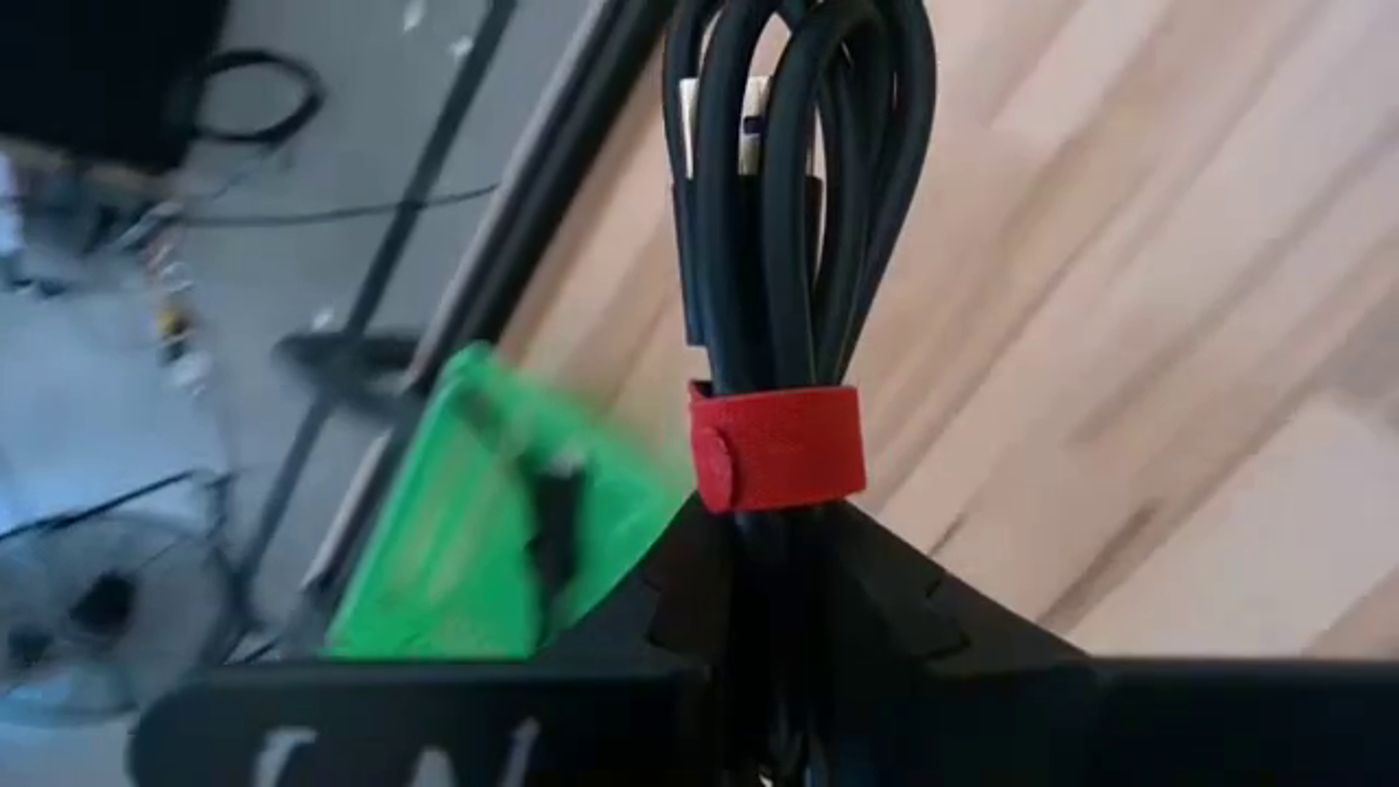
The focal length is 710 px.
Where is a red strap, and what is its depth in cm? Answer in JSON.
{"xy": [774, 438], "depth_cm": 8.3}
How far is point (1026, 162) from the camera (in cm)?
22.6
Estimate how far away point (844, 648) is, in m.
0.077
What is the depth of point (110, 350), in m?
2.118
